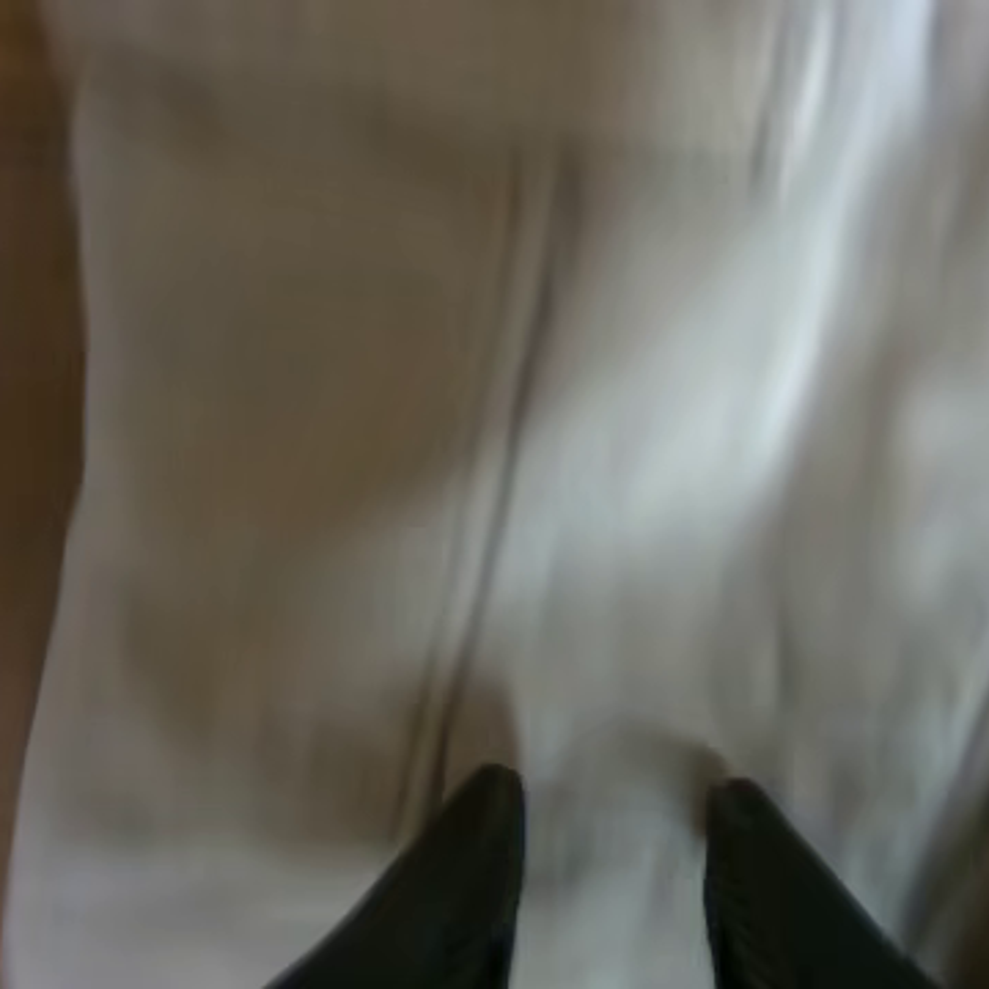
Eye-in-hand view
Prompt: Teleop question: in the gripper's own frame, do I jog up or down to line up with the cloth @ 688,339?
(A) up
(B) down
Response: A

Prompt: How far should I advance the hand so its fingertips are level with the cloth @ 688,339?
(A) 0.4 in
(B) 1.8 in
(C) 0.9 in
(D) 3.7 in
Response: C

